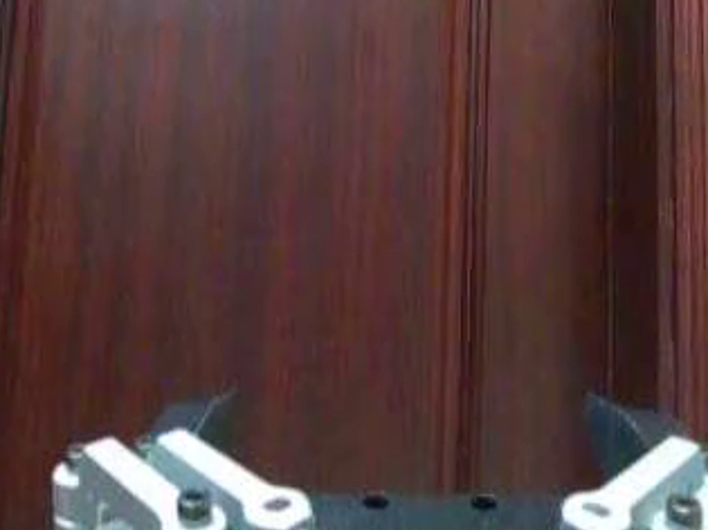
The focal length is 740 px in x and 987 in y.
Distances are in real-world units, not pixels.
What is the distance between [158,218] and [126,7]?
14.5 cm

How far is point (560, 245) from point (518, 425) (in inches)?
4.97

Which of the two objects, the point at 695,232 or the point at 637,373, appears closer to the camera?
the point at 695,232

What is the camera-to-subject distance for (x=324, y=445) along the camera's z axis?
25.17 inches

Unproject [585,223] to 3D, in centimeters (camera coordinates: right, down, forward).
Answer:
(21.2, -3.0, 65.9)

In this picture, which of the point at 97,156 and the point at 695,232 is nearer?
the point at 695,232

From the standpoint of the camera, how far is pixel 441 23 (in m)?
0.66

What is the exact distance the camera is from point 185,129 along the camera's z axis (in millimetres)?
642

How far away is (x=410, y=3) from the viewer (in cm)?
66.0

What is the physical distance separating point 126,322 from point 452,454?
0.959 ft

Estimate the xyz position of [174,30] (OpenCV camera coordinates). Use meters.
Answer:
(-0.160, -0.158, 0.644)

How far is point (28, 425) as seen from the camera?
62.4cm

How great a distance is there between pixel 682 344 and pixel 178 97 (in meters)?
0.44

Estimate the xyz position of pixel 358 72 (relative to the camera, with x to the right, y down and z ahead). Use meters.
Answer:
(0.005, -0.132, 0.654)

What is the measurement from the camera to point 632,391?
0.61 metres

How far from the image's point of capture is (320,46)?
0.65m

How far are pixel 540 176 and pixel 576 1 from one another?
0.13m

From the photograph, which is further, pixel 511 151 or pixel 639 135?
pixel 511 151

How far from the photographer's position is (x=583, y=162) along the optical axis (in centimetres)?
66.2

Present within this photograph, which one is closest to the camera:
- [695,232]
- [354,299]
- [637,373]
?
[695,232]

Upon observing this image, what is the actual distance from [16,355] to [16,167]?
120 millimetres

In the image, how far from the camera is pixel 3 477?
0.62 metres

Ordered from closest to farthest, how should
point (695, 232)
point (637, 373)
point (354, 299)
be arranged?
point (695, 232), point (637, 373), point (354, 299)
